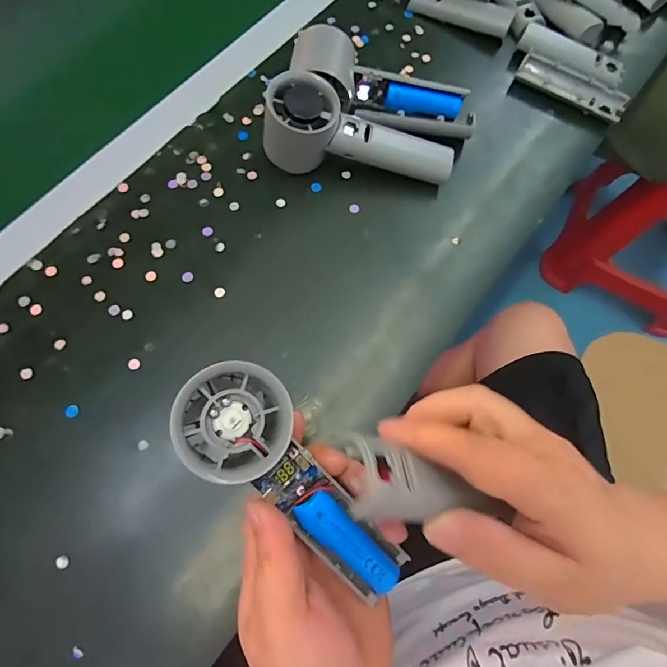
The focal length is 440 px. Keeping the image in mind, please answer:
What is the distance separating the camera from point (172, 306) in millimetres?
342

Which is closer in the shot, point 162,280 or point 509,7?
point 162,280

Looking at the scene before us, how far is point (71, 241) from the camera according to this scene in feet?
1.169

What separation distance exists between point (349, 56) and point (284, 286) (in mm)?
207

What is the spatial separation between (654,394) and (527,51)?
22.72 inches

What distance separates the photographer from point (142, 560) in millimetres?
298

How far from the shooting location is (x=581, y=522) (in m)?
0.186

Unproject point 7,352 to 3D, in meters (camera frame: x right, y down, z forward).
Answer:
(-0.242, 0.014, 0.325)

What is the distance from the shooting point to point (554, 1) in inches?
17.59

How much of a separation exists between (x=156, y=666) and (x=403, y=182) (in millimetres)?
402

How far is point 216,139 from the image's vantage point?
39.6cm

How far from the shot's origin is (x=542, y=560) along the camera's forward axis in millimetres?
187

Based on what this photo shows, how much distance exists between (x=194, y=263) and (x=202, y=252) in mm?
11

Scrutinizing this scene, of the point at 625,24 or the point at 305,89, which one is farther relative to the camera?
the point at 625,24

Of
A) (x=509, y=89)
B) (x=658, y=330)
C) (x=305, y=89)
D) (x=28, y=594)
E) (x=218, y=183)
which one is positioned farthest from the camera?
(x=658, y=330)

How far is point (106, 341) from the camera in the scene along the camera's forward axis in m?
0.330

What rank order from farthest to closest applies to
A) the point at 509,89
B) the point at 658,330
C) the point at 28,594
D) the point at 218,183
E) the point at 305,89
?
the point at 658,330 > the point at 509,89 > the point at 218,183 > the point at 305,89 > the point at 28,594

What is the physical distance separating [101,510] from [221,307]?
0.165 metres

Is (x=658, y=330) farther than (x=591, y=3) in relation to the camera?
Yes

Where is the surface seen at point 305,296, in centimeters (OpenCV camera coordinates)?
(-2.3, -3.1, 35.9)

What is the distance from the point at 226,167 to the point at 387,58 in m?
0.200

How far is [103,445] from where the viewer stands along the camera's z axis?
31.3cm

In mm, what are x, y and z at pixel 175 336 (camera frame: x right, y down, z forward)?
(-121, 2, 335)
